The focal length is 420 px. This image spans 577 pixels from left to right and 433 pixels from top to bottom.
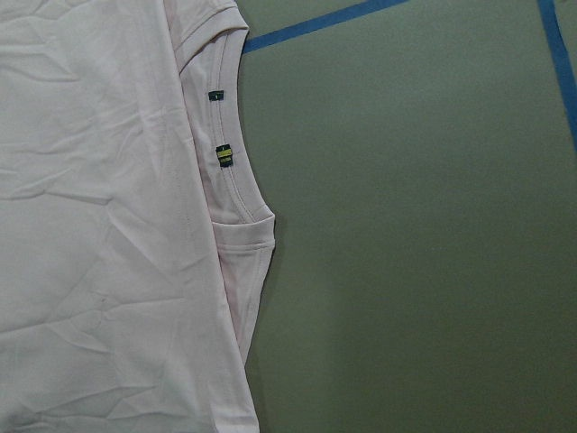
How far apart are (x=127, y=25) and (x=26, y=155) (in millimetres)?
150

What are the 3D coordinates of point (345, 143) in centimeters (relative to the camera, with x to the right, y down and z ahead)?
(4.2, -5.3, 31.1)

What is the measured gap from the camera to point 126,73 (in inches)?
14.23

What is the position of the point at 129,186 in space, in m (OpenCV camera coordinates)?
(-0.136, -0.024, 0.353)

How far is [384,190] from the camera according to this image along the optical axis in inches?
11.87

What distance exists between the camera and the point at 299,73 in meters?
0.323

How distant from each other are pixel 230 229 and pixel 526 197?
0.697ft

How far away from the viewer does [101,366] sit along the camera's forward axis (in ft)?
1.134

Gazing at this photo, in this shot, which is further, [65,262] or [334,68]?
[65,262]

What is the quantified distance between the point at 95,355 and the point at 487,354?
30.4cm

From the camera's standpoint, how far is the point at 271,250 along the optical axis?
0.318 m

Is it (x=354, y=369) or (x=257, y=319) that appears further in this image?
(x=257, y=319)

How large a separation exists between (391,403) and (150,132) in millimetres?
282

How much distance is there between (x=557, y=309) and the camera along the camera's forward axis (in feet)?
0.879

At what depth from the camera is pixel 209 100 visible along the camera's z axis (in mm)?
341

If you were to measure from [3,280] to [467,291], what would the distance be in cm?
39.4

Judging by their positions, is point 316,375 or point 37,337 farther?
point 37,337

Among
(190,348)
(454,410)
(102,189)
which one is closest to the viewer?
(454,410)

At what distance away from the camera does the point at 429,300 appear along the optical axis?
28.8cm

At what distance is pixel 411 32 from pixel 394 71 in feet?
0.102

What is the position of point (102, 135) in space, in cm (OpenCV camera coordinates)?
(-16.3, -6.9, 36.3)

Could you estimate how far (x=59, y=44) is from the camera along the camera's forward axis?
0.382 m

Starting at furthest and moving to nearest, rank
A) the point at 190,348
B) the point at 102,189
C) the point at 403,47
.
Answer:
the point at 102,189 > the point at 190,348 > the point at 403,47
